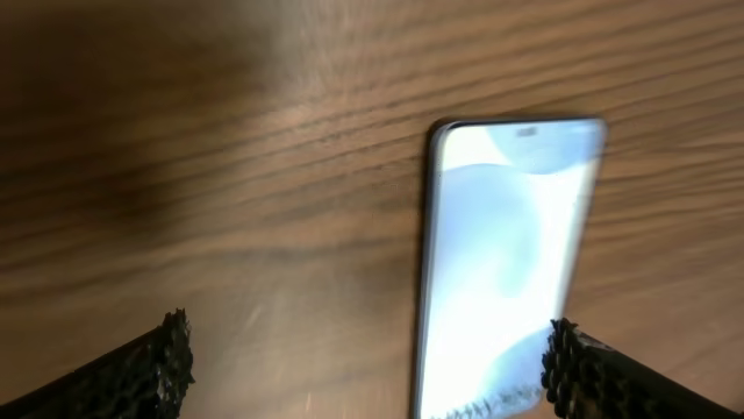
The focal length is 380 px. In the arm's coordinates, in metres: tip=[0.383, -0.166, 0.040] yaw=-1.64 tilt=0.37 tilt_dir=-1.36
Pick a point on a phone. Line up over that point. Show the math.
Phone: at (513, 168)
Where the gripper would land: (325, 260)
Error right in the picture ≈ 0.070 m
Error up in the picture ≈ 0.031 m
Picture right, in the arm's axes = (cos(yaw), sin(yaw)) = (cos(-1.64), sin(-1.64)) = (-0.069, -0.998)
Picture up, in the arm's axes = (-sin(yaw), cos(yaw)) = (0.998, -0.069)
Move = error right * picture right + error up * picture up = 0.070 * (-0.069, -0.998) + 0.031 * (0.998, -0.069) = (0.026, -0.072) m
New position = tip + move = (0.383, -0.166) + (0.026, -0.072) = (0.409, -0.238) m
Length of the move = sqrt(0.026^2 + (-0.072)^2) = 0.077 m
Lined up already (within 0.02 m)? 0.077 >= 0.02, so no
